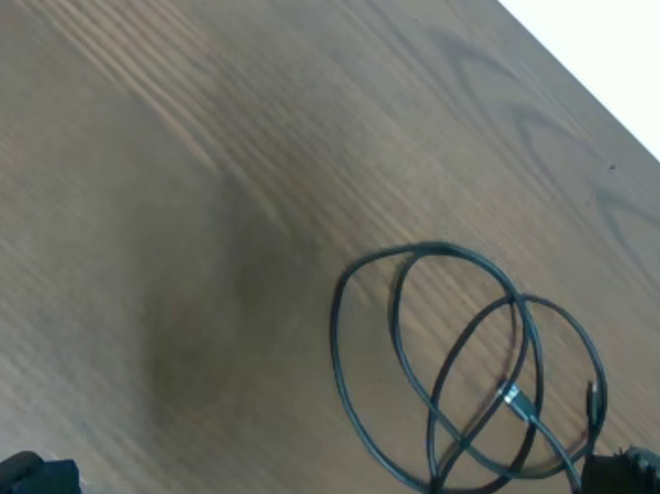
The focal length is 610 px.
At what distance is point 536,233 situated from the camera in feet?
1.67

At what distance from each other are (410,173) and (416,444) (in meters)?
0.20

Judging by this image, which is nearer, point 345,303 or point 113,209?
point 113,209

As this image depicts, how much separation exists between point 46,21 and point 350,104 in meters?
0.21

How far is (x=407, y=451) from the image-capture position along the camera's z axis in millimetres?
396

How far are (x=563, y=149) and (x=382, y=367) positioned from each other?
0.29 metres

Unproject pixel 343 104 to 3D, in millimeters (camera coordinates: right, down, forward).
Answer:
(10, -108, 468)

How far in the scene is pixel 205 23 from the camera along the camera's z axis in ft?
1.44

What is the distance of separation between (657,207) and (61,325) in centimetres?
53.5

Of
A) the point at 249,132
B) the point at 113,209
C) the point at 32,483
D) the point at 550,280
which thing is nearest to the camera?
the point at 32,483

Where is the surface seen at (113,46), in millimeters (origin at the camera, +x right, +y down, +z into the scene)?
(-142, -132, 404)

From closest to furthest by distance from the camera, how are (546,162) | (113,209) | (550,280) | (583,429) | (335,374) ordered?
(113,209), (335,374), (583,429), (550,280), (546,162)

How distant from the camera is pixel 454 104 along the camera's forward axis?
0.52 m

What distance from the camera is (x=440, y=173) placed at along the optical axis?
1.597 ft

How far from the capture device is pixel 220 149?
1.352 ft

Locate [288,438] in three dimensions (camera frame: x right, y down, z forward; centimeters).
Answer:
(-2.5, 11.6, 36.6)

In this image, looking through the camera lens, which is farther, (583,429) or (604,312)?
(604,312)

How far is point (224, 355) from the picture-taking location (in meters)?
0.37

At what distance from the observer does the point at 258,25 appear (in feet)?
1.50

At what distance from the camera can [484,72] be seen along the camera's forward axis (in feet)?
1.79

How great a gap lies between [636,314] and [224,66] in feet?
1.31

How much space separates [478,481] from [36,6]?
425mm
